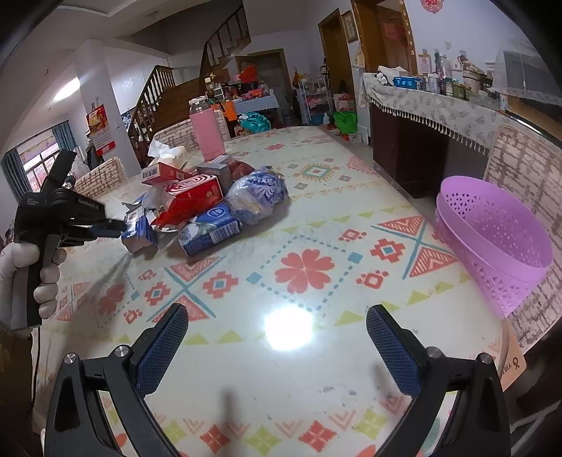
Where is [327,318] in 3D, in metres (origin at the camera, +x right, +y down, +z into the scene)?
(0.039, 0.058, 0.156)

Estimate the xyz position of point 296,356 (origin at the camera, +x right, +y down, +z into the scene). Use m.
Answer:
(0.014, 0.081, 0.137)

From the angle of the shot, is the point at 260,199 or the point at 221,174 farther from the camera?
the point at 221,174

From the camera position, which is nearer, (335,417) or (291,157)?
(335,417)

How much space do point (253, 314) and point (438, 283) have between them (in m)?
0.166

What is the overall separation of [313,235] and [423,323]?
14.3 centimetres

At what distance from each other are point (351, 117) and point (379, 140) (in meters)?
1.542

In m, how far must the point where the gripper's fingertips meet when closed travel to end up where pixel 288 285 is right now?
0.060

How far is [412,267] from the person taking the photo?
0.561ft

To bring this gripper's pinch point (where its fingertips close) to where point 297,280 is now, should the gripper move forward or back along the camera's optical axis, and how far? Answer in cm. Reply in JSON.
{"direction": "forward", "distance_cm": 6.1}

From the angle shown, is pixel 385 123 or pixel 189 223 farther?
pixel 385 123

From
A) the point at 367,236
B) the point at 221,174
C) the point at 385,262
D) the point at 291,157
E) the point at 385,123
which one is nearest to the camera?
the point at 385,262

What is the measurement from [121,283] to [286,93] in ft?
16.387

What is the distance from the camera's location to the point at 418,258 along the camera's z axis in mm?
177

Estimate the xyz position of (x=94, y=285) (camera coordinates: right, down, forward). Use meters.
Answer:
(-0.285, 0.067, 0.241)

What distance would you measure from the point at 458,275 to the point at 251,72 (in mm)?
3457

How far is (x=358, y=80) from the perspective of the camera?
209.3 cm

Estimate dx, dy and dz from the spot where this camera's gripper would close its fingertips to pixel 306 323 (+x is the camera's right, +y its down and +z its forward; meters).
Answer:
(0.021, 0.025, 0.027)

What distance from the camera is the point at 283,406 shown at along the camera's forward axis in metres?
0.111

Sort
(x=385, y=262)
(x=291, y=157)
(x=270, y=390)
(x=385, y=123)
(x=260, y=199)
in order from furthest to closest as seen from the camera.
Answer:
1. (x=385, y=123)
2. (x=291, y=157)
3. (x=260, y=199)
4. (x=385, y=262)
5. (x=270, y=390)

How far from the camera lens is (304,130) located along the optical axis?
618 millimetres

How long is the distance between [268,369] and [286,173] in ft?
1.056

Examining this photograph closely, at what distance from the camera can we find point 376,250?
0.644 ft

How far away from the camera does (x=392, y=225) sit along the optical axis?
0.218 m

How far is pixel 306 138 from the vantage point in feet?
1.761

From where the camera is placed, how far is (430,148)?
119.4cm

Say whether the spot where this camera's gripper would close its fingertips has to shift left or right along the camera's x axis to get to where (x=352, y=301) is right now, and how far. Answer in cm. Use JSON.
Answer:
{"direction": "right", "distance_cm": 5.9}
